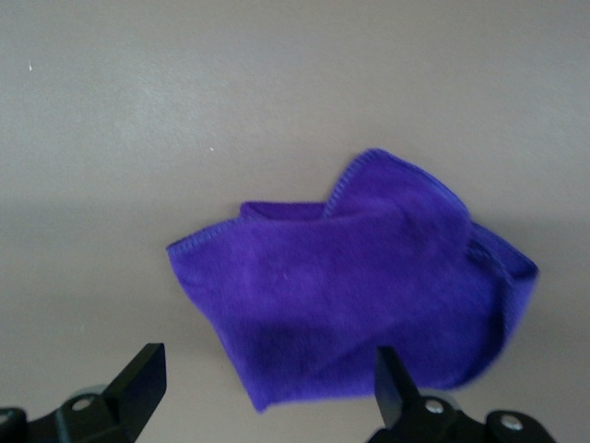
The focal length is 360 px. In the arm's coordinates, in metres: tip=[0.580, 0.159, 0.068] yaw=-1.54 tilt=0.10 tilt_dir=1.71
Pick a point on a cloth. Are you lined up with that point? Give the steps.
Cloth: pixel (355, 291)
Going straight down, the gripper lands at: (283, 323)
Gap right in the picture ≈ 0.040 m
Gap up in the picture ≈ 0.019 m
Picture right, in the arm's axes = (cos(yaw), sin(yaw)) = (cos(-1.54), sin(-1.54)) = (0.031, -1.000)
Picture up, in the arm's axes = (-sin(yaw), cos(yaw)) = (1.000, 0.031)
Move = gap right * picture right + gap up * picture up = 0.040 * (0.031, -1.000) + 0.019 * (1.000, 0.031) = (0.020, -0.039) m
New position = tip + move = (0.580, 0.159) + (0.020, -0.039) = (0.600, 0.120) m
Distance to move = sqrt(0.020^2 + (-0.039)^2) = 0.044 m
Lined up (within 0.02 m)? 0.044 >= 0.02, so no
